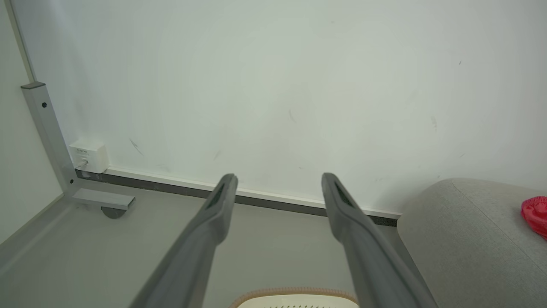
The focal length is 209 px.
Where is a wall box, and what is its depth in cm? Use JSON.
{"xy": [89, 155], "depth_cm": 63.9}
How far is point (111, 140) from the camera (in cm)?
66.3
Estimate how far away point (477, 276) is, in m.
0.404
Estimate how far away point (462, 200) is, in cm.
49.9
